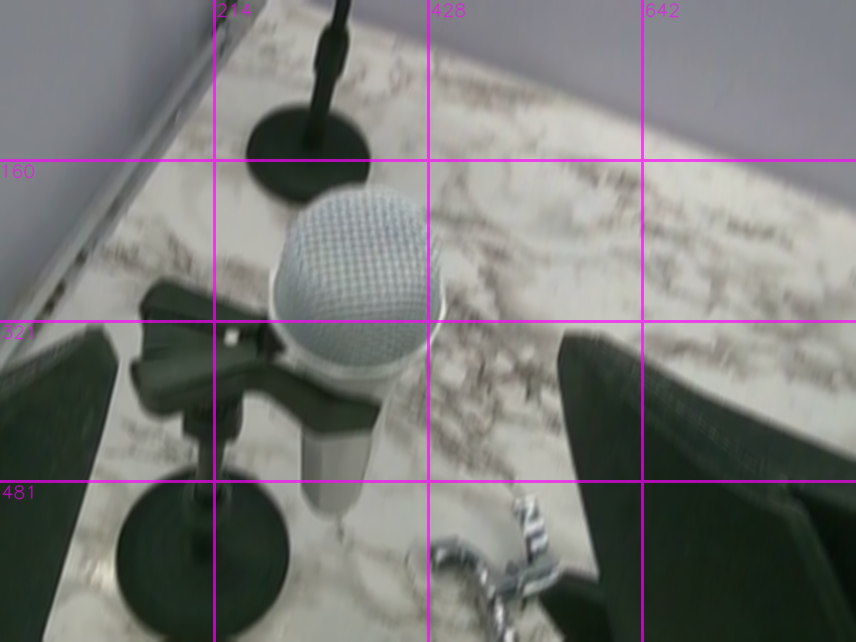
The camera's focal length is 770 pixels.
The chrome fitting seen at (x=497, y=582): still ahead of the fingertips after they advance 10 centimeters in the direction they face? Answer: No
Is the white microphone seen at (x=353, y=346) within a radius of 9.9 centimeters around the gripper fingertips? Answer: Yes
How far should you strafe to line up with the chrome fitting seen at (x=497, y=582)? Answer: Right: 8.8 centimeters
